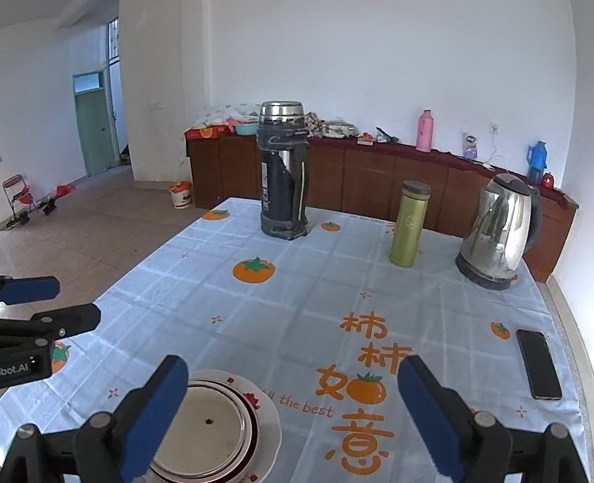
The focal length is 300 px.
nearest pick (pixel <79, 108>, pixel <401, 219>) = pixel <401, 219>
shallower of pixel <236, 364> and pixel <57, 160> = pixel <236, 364>
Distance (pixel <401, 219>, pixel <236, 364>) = 17.1 inches
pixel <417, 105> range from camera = 86.4 inches
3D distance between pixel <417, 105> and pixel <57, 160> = 227.5 inches
